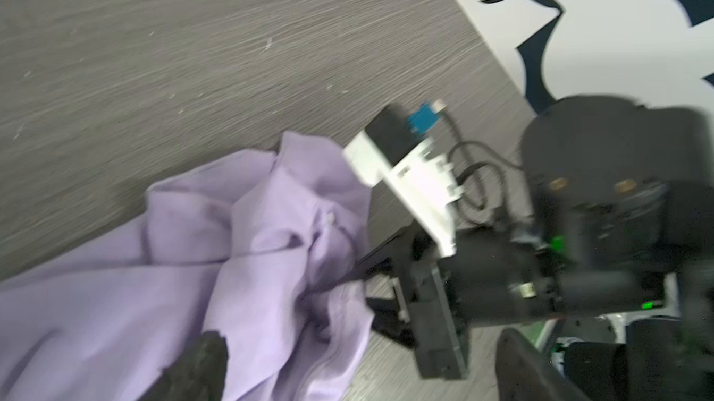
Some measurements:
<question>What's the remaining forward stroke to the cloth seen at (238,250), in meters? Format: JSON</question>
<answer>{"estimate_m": 0.129}</answer>
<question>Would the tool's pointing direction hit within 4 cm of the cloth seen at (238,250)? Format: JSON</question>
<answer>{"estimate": false}</answer>
